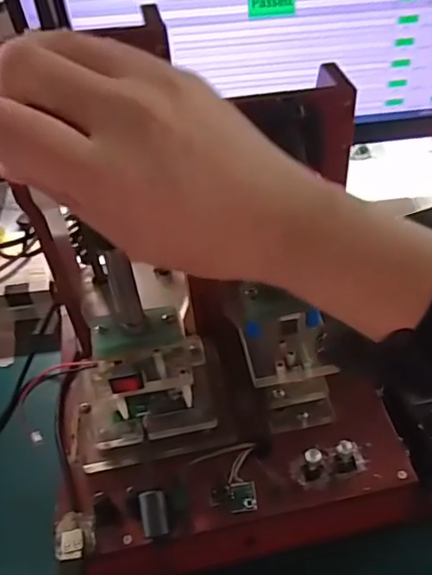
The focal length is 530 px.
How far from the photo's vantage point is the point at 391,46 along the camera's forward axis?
1.987 ft

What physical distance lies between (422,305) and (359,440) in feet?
0.631

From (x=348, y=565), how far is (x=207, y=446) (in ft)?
0.814

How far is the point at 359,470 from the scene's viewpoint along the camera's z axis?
14.08 inches

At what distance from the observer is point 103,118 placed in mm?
201

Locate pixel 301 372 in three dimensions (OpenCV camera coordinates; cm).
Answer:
(6.7, 6.9, 39.3)

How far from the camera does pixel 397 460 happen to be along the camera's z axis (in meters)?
0.361

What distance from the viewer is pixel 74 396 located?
43.0cm

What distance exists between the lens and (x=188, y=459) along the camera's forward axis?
373 millimetres

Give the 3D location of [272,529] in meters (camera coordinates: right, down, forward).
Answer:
(0.041, 0.176, 0.352)

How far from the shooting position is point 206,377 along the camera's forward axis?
16.57 inches

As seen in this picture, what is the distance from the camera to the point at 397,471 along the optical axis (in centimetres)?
35.4

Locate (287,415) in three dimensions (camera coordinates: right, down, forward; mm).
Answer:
(57, 103, 395)

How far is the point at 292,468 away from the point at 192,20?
1.496ft

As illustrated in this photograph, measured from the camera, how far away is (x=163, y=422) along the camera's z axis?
15.00 inches
